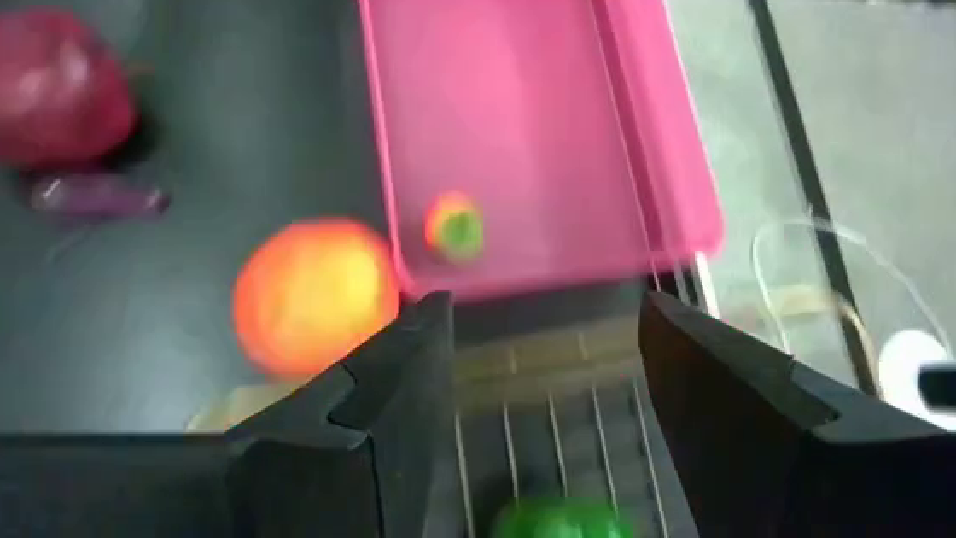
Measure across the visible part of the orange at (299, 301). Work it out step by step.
True span: about 7.7 cm
Opposite edges: (240, 343), (384, 242)
Span in pixels = sqrt((384 - 240)^2 + (343 - 242)^2) = 176 px
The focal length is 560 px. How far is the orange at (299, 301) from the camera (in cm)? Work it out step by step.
Depth = focal length * true span / span in pixels = 560 * 7.7 / 176 = 24.5 cm
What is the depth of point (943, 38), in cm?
191.3
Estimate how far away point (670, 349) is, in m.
0.091
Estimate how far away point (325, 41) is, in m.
0.341
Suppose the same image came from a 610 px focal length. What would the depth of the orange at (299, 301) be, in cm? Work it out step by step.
Depth = focal length * true span / span in pixels = 610 * 7.7 / 176 = 26.7 cm
